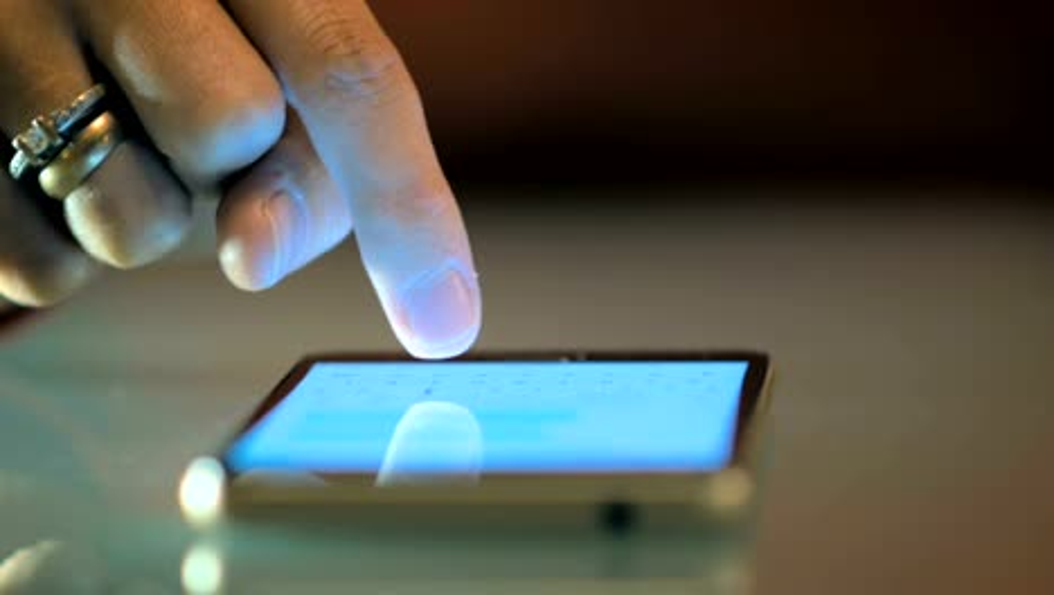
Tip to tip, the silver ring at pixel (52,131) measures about 16 millimeters.
